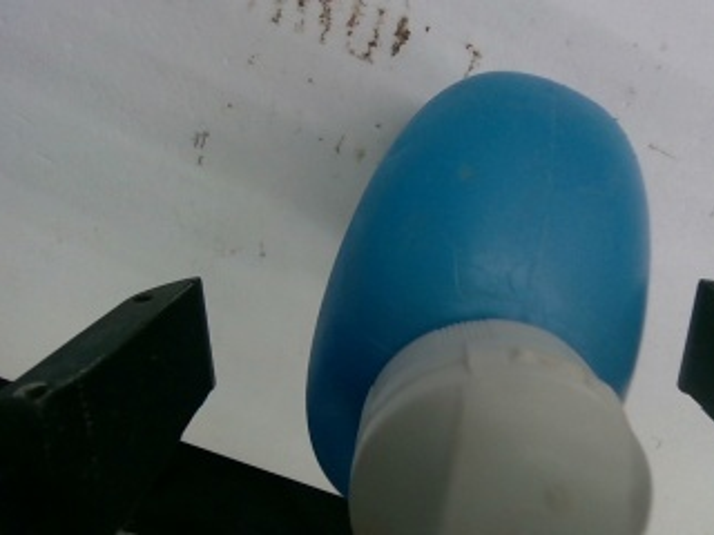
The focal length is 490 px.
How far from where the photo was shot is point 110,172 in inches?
9.51

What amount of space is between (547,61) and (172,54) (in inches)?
6.59

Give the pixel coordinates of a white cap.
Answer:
(500,440)

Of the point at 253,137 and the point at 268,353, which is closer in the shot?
the point at 253,137

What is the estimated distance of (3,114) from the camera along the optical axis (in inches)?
9.41

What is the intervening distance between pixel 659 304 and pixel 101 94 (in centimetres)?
28.6

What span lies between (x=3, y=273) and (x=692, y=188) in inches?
13.53

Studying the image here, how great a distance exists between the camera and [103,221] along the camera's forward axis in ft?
0.817

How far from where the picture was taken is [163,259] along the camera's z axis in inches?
9.89

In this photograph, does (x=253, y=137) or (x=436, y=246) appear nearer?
(x=436, y=246)

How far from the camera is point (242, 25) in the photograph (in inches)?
8.55

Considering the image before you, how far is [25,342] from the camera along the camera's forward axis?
272mm

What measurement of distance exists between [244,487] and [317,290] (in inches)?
7.76

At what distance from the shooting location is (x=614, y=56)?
8.03 inches

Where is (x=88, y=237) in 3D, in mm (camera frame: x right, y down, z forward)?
(-133, -15, 252)

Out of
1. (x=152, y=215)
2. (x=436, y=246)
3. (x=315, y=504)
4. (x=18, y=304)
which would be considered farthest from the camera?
(x=315, y=504)

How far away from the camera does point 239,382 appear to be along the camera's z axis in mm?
266

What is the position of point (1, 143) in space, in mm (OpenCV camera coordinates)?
(-167, -59, 243)
